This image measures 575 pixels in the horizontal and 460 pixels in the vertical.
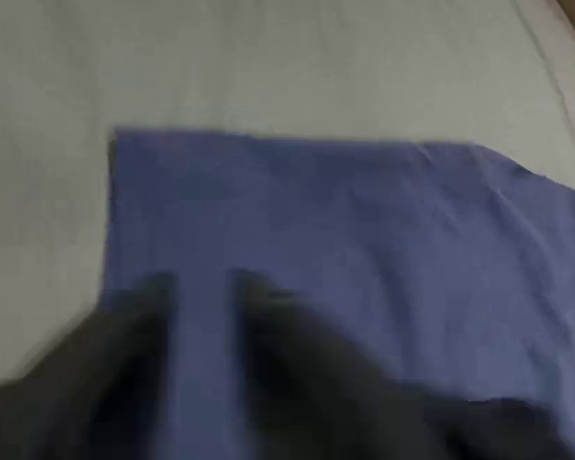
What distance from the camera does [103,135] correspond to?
222 millimetres

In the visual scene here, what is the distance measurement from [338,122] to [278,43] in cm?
8.5

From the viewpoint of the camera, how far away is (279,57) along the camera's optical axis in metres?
0.298

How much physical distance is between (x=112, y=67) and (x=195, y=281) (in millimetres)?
158

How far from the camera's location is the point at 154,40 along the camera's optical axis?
257 millimetres

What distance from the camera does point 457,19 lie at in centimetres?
44.8

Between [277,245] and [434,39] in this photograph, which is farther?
[434,39]

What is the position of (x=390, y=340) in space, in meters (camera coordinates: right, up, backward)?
(0.068, -0.074, -0.256)

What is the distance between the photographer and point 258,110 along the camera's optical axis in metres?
0.274

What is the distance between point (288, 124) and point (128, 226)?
0.448 feet

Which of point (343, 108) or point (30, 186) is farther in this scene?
point (343, 108)

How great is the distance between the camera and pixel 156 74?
0.250m

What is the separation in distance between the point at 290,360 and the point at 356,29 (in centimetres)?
35.6

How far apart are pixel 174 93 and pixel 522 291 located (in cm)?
33.3

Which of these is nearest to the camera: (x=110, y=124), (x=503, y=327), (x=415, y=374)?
(x=110, y=124)

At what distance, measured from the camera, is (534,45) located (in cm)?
53.3

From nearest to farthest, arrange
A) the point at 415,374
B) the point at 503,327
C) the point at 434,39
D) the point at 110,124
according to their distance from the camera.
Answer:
the point at 110,124
the point at 415,374
the point at 503,327
the point at 434,39

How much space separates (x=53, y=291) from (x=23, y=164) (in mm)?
79

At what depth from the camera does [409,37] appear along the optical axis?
1.254 ft

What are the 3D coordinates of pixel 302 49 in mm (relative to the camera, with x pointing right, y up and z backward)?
(16, 150, -312)

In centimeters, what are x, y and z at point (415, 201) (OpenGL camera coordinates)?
(10.0, 1.8, -30.4)

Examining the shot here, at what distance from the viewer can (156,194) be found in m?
0.226

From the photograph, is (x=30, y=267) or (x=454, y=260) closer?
(x=30, y=267)
